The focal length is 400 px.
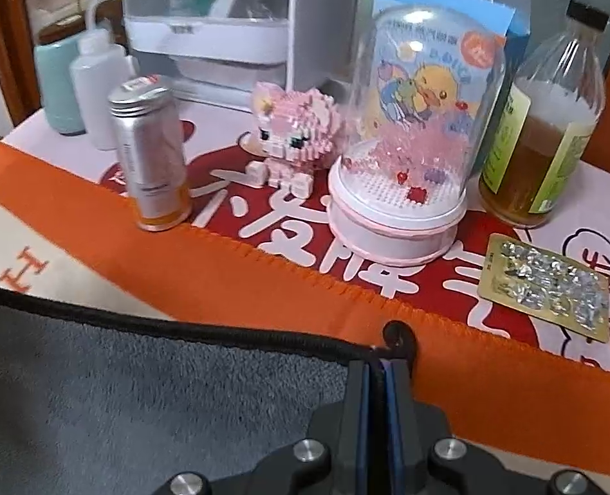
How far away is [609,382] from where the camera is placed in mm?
208

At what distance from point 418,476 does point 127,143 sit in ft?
0.875

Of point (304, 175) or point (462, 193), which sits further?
point (304, 175)

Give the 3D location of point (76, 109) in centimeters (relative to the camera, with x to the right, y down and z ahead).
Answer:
(-27.9, -16.4, 39.4)

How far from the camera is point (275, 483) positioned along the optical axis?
2.54 inches

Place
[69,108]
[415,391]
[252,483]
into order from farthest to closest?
[69,108] > [415,391] > [252,483]

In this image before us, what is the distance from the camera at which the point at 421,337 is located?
0.793ft

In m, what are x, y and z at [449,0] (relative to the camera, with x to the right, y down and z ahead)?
(0.101, -0.193, 0.245)

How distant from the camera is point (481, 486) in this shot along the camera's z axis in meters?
0.057

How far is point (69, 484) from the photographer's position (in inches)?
5.90

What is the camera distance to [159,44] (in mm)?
379

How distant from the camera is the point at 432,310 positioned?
0.844ft

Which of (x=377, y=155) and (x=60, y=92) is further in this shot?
(x=60, y=92)

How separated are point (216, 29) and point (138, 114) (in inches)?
6.60

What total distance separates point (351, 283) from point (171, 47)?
12.77 inches

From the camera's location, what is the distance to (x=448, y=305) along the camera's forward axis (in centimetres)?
25.9

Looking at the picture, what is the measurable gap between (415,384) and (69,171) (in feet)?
1.304

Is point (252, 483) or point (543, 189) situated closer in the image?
point (252, 483)

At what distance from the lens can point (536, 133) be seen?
0.806 feet

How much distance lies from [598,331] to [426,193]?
0.171 meters

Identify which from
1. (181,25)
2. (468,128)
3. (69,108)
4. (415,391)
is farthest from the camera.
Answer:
(69,108)

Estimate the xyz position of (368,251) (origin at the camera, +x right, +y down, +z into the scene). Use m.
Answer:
(0.045, 0.003, 0.281)

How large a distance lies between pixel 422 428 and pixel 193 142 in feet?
1.250
